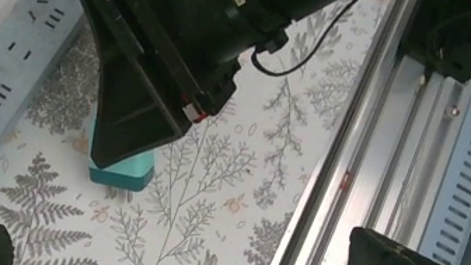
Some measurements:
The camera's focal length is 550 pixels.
> Which side edge of the image is the teal plug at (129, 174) not close to, right or left?
right
> Placing a thin print of this photo face up on a lightbox and looking down, which side would the teal plug appear on: right or left?
left
